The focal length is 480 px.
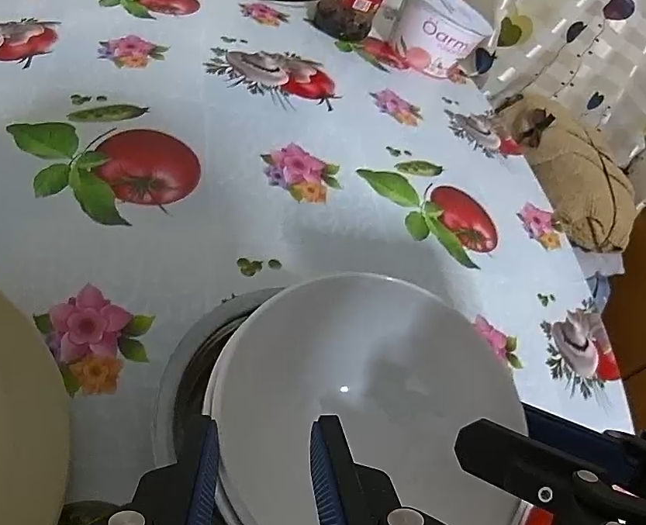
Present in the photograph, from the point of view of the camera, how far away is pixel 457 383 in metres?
0.17

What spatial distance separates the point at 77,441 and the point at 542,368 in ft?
1.00

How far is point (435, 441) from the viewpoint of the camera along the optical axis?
16.9 cm

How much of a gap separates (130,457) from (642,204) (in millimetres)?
1034

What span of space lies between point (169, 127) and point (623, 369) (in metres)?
1.08

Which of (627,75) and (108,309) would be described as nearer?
(108,309)

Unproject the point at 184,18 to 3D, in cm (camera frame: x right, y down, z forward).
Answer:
(-12.4, -23.9, 40.3)

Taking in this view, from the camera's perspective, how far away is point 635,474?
134mm

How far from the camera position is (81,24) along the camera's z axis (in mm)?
343

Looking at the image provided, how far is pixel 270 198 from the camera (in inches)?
11.85

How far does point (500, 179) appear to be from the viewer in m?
0.45

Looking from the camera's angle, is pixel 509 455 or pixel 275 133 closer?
pixel 509 455

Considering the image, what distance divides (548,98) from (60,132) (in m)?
0.77

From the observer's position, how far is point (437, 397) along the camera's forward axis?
6.89 inches

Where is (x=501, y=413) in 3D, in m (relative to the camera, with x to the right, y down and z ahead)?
(0.067, 0.054, 0.161)

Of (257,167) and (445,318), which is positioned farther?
(257,167)

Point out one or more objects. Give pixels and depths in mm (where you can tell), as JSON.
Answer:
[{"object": "white bowl", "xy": [364, 379], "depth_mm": 175}, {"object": "brown cloth bag", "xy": [582, 185], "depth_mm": 644}, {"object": "steel bowl", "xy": [178, 379]}, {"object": "yoghurt tub", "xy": [442, 30], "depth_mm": 475}]

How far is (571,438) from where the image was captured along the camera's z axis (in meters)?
0.15
